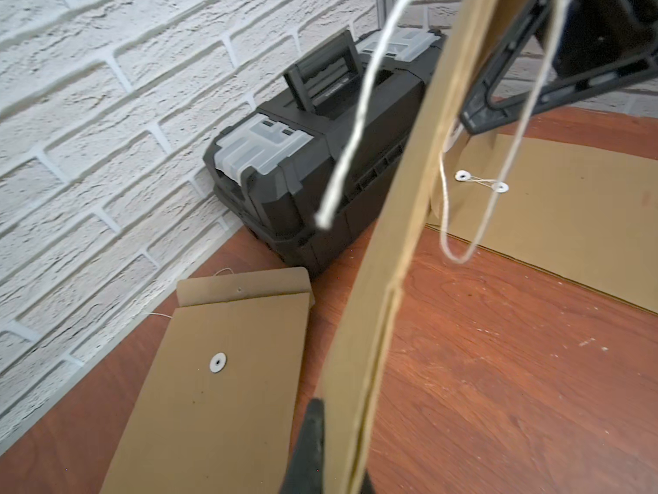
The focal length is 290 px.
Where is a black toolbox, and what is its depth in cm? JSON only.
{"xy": [271, 158], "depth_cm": 35.7}
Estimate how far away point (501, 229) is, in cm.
43.3
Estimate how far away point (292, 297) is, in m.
0.40
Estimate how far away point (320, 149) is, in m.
0.36
